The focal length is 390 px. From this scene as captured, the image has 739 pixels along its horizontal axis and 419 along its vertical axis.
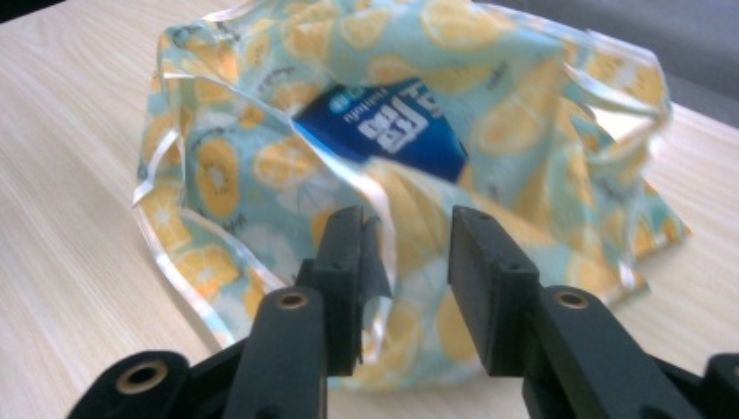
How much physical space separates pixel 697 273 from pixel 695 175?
3.86 inches

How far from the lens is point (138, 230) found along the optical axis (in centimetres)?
28.2

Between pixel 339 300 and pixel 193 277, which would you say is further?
pixel 193 277

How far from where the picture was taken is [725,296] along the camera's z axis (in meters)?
0.254

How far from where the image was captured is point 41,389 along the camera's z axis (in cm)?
22.1

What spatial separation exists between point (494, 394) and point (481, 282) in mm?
175

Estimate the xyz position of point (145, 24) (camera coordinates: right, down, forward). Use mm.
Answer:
(-256, -211, 439)

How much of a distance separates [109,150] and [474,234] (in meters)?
0.348

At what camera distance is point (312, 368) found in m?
0.054

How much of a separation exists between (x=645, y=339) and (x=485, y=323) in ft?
0.747

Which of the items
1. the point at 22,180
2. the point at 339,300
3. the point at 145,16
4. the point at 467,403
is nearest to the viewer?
the point at 339,300

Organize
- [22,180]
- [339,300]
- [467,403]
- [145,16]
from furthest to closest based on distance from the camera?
[145,16] → [22,180] → [467,403] → [339,300]

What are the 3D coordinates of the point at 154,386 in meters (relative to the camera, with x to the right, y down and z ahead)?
(-0.031, 0.025, 0.055)

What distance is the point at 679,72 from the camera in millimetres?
1437

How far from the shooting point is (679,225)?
279 mm

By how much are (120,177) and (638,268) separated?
395mm

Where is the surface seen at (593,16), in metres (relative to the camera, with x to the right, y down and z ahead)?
(0.963, -0.826, 1.645)

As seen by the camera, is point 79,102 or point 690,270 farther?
point 79,102

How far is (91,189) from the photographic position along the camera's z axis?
0.304 meters

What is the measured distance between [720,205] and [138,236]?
1.446ft

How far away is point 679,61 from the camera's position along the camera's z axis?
1.474 meters

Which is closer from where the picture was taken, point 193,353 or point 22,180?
point 193,353

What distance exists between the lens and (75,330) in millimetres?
240
